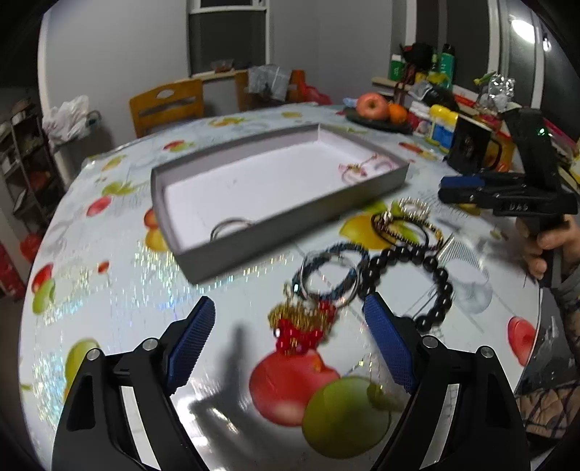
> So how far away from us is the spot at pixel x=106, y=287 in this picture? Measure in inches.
6.1in
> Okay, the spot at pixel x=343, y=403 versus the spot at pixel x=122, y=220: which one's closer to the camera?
the spot at pixel x=343, y=403
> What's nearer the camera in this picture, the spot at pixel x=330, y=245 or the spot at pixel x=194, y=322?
the spot at pixel x=194, y=322
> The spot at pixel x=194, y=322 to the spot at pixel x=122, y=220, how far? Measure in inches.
9.1in
